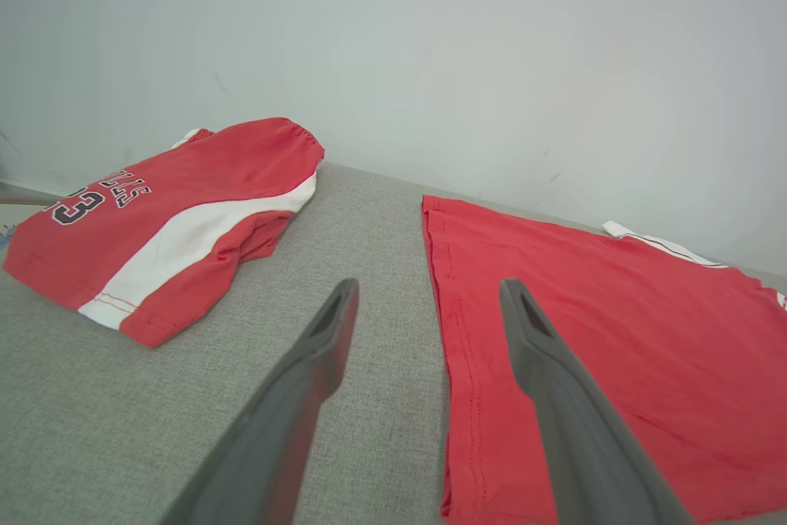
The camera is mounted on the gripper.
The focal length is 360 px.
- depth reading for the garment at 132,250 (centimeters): 23
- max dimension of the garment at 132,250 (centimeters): 25
